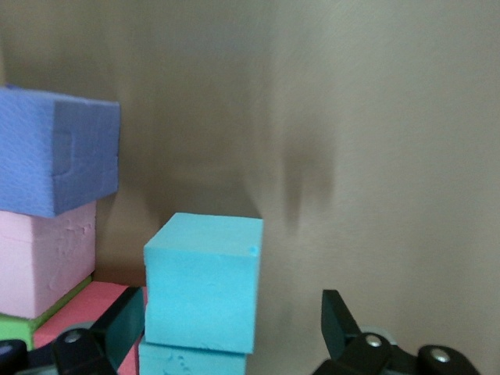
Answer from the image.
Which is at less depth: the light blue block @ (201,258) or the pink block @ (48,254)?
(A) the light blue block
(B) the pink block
(A)
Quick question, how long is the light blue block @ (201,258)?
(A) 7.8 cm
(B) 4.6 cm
(A)
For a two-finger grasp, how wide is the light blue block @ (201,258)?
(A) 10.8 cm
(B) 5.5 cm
(B)
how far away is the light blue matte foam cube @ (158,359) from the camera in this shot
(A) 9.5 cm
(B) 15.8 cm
(B)
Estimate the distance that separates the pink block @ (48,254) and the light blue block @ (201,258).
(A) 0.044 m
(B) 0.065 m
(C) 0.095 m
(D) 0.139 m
(C)
